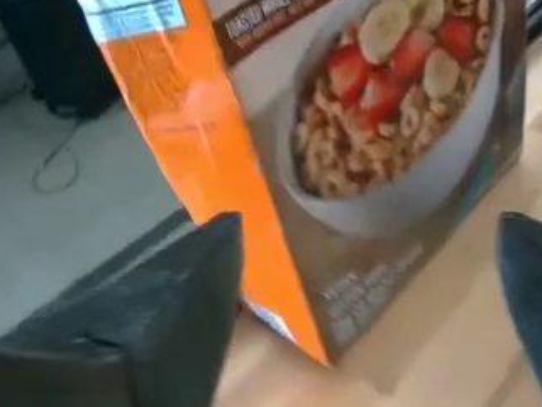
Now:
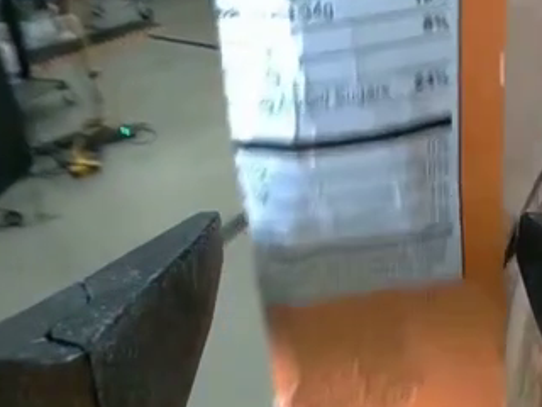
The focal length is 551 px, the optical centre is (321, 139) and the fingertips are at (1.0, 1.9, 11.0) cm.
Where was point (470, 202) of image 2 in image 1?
out of view
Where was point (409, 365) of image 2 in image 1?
[180, 79]
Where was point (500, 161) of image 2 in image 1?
out of view
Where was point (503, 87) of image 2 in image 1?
out of view
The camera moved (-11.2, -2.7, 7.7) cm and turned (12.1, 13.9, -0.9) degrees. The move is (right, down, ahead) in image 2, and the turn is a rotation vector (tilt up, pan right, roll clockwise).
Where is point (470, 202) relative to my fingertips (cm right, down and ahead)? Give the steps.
Same point in image 1: out of view, so can't triangulate
Depth by eye ≈ 9.2 cm
Right of the camera = (x − centre x) × depth / focal length = (470 − 321) × 9.2 / 551 = 2.5 cm
Down from the camera = (y − centre y) × depth / focal length = (202 − 139) × 9.2 / 551 = 1.1 cm
From the fingertips = (right, down, depth) − fingertips = (2.5, 1.1, 9.2) − (1.0, 1.9, 11.0) = (1.5, -0.8, -1.8) cm
Is that point where the fingertips would close? maybe
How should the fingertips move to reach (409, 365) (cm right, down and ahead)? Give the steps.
Same point in image 1: (180, 79)
Lens distortion: small
Without the rotation = (180, 79) rotated by (-12.1, -13.9, 0.9) degrees = (25, 193)
Shift in x = 25 − 409 = -384 px
Pixels from centre = 25 − 321 = -296 px
Depth = (focal length × move right − pixels from centre × move ahead) / shift = (551 × (-11.2) − (-296) × 7.7) / (-384) = (-6171.2 − (-2279.2)) / (-384) = -3892 / (-384) = 10.1 cm
Right of the camera = (x − centre x) × depth / focal length = (409 − 321) × 10.1 / 551 = 1.6 cm
Down from the camera = (y − centre y) × depth / focal length = (365 − 139) × 10.1 / 551 = 4.1 cm
From the fingertips = (right, down, depth) − fingertips = (1.6, 4.1, 10.1) − (1.0, 1.9, 11.0) = (0.6, 2.2, -0.9) cm
Is that point where the fingertips would close? no
